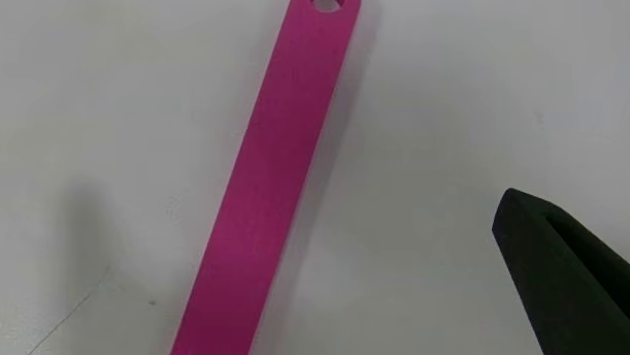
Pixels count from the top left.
What's the z-distance of the spot at column 204, row 182 from the camera (inches)? Digits only.
=> 6.9
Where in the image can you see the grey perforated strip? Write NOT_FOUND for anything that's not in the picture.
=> NOT_FOUND
Point to the loose pink strip, then give the depth in inches. Write NOT_FOUND for anything that's not in the picture.
=> column 256, row 211, 6.6 in
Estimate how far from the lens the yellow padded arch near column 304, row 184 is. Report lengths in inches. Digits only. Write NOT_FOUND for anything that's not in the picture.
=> NOT_FOUND
